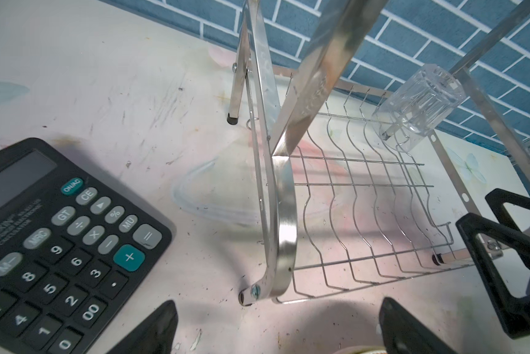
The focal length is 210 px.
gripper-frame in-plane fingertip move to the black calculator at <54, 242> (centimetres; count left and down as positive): [+18.2, +2.5]
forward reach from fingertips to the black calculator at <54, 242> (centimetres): 7.5
